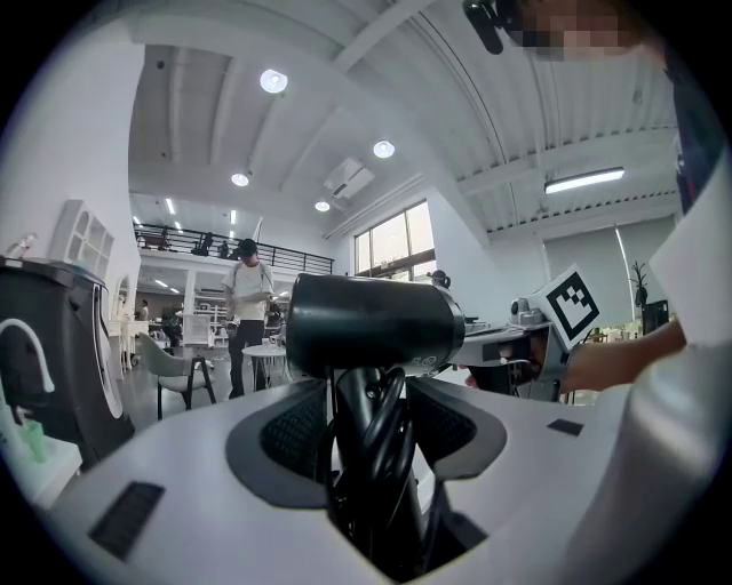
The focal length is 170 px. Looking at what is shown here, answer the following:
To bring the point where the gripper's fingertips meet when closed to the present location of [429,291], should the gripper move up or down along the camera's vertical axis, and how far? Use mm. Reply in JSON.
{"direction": "up", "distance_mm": 55}

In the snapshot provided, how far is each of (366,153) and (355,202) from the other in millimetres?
1902

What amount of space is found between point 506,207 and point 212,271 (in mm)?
6857

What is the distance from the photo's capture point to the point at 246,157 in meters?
3.267

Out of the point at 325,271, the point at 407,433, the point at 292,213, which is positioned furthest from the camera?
the point at 325,271

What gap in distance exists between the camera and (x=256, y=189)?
4342 mm

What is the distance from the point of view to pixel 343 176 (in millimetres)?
4229

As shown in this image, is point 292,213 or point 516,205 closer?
point 516,205

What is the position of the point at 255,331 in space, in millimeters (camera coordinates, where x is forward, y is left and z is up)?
(1428, 998, -344)

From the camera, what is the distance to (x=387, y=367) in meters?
0.094

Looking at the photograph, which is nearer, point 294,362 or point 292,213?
point 294,362

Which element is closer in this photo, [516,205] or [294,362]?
[294,362]

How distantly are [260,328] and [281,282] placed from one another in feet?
14.722

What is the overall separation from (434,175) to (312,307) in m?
2.020

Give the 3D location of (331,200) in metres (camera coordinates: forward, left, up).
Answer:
(5.327, 1.099, 3.166)

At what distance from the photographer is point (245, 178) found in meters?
3.512

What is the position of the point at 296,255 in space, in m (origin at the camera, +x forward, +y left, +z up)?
(5.765, 2.353, 1.384)

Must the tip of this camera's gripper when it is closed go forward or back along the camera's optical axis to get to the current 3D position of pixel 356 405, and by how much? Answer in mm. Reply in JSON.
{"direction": "back", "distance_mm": 31}

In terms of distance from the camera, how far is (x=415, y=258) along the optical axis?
14.784 ft

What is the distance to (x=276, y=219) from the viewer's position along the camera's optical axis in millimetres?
5332

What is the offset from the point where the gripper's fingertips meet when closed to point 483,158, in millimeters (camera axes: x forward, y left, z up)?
(1271, -1304, 1560)

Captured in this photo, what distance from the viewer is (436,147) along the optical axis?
52.75 inches

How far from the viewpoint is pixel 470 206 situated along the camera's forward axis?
202.0 cm

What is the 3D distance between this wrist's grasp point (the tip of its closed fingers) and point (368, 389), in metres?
0.028

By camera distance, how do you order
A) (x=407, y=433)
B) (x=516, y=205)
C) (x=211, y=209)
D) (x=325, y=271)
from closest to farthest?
(x=407, y=433)
(x=516, y=205)
(x=211, y=209)
(x=325, y=271)

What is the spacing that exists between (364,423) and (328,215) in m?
7.080

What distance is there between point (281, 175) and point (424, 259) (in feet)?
15.408
